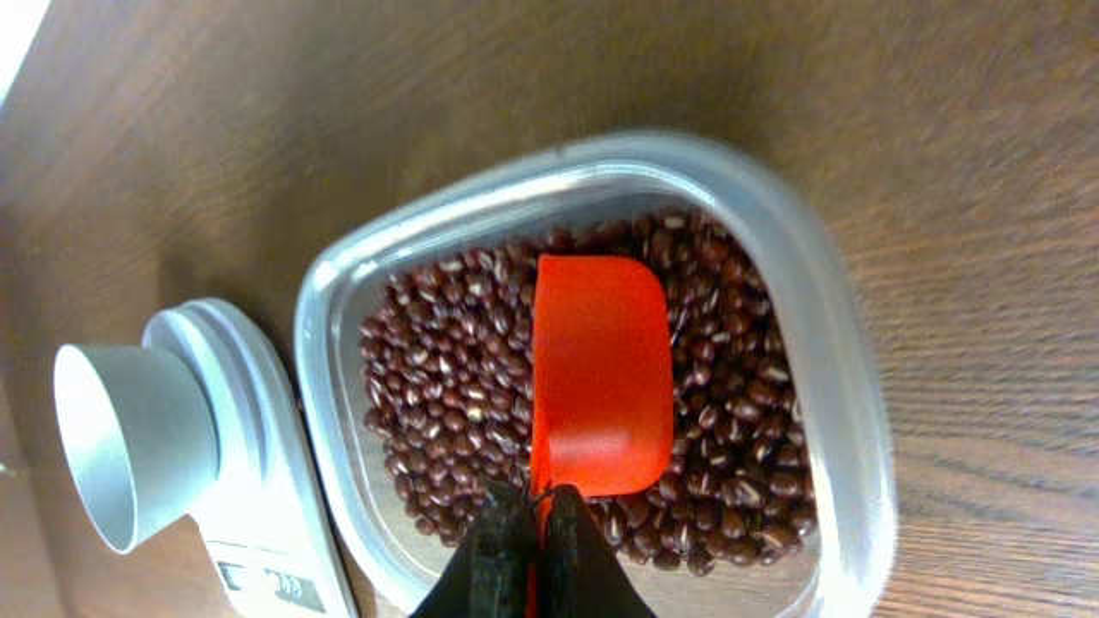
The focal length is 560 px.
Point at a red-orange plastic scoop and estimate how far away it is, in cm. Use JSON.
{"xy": [601, 306], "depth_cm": 12.4}
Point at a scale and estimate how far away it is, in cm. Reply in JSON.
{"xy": [184, 440], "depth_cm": 29.8}
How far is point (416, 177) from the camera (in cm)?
24.5
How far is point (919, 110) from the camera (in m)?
0.14
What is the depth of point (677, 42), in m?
0.17
